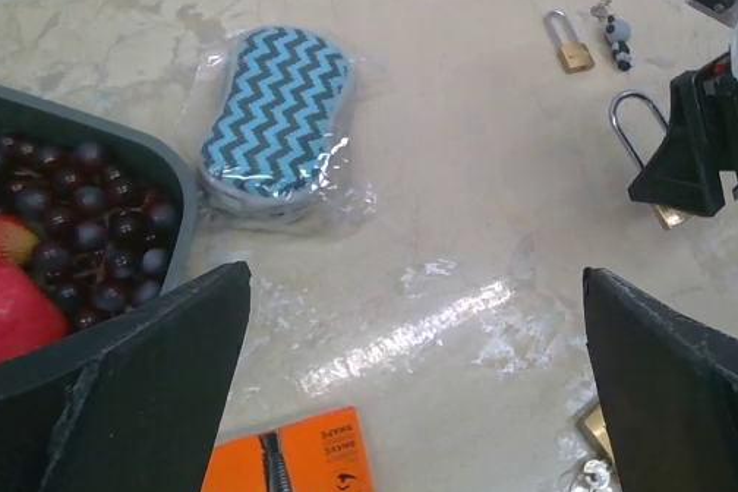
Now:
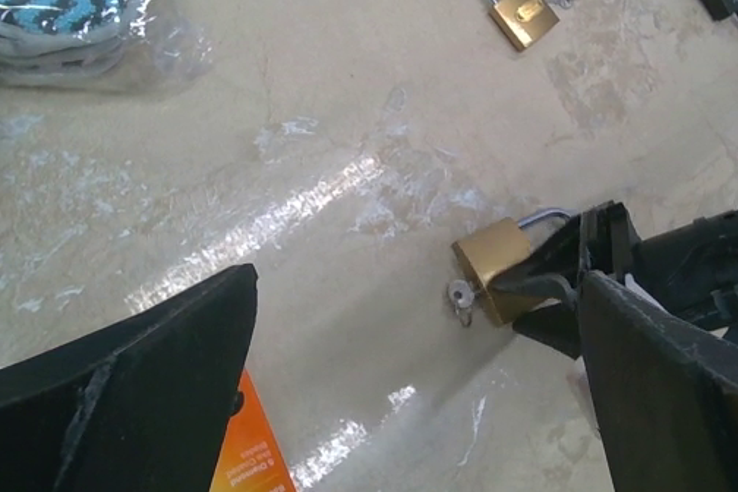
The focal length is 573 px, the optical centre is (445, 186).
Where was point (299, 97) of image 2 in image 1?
[441, 242]
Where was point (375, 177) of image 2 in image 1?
[500, 316]
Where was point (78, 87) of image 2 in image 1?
[278, 229]
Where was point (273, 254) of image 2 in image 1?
[405, 376]
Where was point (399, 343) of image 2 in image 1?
[507, 475]
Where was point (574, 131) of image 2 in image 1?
[705, 282]
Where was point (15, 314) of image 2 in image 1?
hidden
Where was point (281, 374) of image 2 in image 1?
[400, 486]
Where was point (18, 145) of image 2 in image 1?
hidden
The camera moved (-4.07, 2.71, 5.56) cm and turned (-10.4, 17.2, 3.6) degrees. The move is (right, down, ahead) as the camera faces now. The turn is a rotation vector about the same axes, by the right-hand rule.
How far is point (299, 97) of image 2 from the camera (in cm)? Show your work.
Same point in image 1: (441, 242)
Lens distortion: small
With the camera's turn undone = (441, 242) rotated by (10.4, -17.2, -3.6) degrees = (263, 143)
Disparity in y = 143 - 97 = 46 px
Pixels from centre = 143 - 186 = -43 px
Depth = (focal length × move down - pixels from centre × move ahead) / disparity = (573 × 2.71 - (-43) × 5.56) / 46 = (1552.83 - (-239.08)) / 46 = 1791.91 / 46 = 39.0 cm
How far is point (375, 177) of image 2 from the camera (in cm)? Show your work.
Same point in image 1: (500, 316)
Lens distortion: small
With the camera's turn undone = (500, 316) rotated by (10.4, -17.2, -3.6) degrees = (331, 212)
Disparity in x = 331 - 375 = -44 px
Pixels from centre = 331 - 445 = -114 px
Depth = (focal length × move right - pixels from centre × move ahead) / disparity = (573 × (-4.07) - (-114) × 5.56) / (-44) = (-2332.11 - (-633.84)) / (-44) = -1698.27 / (-44) = 38.6 cm
